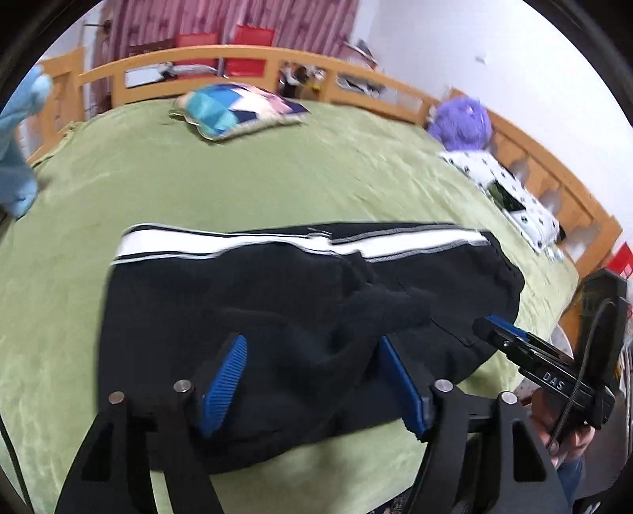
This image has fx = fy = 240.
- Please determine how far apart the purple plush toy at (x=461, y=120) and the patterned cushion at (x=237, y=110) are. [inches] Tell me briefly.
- 46.6 in or so.
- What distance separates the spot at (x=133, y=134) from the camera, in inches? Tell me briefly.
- Maybe 19.3 in.
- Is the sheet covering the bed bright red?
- No, it's pale green.
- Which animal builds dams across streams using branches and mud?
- The beaver.
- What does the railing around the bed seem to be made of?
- The railing seems to be made of light-coloured wood.
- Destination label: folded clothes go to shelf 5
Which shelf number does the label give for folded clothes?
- The label says folded clothes go to shelf 5.
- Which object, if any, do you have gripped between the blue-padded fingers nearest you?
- I don't appear to be gripping anything, as the blue-padded fingers are open above the black fabric.
